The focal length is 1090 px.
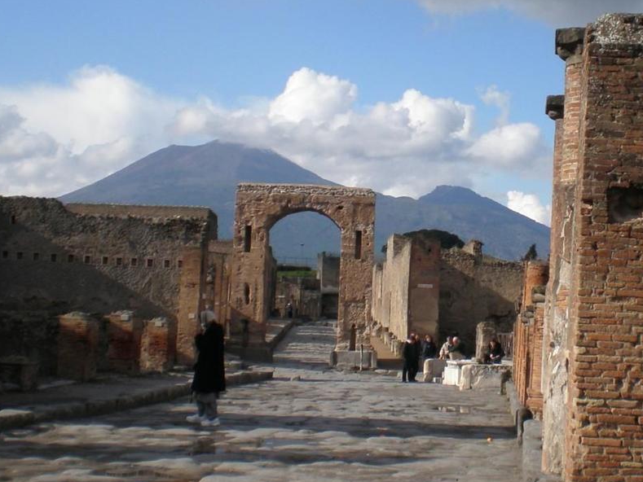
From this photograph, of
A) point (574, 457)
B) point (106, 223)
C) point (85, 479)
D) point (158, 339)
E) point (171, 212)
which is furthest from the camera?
point (171, 212)

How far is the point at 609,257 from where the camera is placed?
5.48 m

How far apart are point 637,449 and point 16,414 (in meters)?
7.80

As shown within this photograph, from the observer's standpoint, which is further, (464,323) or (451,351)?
(464,323)

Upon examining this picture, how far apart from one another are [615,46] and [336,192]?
108 feet

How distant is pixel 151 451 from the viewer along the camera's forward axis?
10.2 meters

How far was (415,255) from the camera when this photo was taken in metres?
38.4

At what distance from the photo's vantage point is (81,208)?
103 ft

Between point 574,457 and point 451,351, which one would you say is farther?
point 451,351

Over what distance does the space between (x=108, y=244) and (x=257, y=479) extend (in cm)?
1979

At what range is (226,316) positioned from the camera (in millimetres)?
32689

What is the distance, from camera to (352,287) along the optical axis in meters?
37.3

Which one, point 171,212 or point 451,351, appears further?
point 171,212

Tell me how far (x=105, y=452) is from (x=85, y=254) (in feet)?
60.1

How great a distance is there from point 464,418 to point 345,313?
75.0 feet

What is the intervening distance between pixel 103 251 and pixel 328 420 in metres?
15.2

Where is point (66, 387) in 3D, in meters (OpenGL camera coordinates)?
(-3.51, -2.05, -15.49)

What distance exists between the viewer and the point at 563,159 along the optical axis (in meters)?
8.58

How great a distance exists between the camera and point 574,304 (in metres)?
5.56

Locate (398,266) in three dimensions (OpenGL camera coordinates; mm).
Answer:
(3072, -1032, -43406)

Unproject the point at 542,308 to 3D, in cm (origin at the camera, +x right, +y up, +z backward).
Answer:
(240, -73, -1165)

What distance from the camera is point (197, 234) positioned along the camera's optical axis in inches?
1023

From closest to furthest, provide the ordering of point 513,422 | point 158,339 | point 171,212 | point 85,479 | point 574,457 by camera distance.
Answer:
1. point 574,457
2. point 85,479
3. point 513,422
4. point 158,339
5. point 171,212
